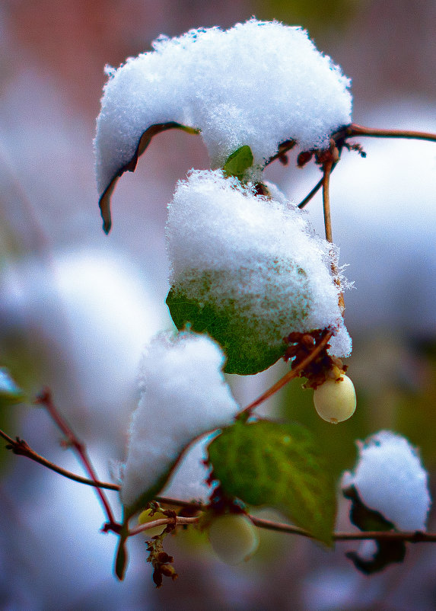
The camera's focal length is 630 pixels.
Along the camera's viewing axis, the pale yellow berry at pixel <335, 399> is 130 mm out.
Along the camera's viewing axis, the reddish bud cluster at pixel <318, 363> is 132 mm out.
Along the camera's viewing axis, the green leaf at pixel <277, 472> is 118 mm out.
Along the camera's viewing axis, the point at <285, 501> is 115 mm out.
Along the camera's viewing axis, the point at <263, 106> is 149 mm out.
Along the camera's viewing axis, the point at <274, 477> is 117 mm out.
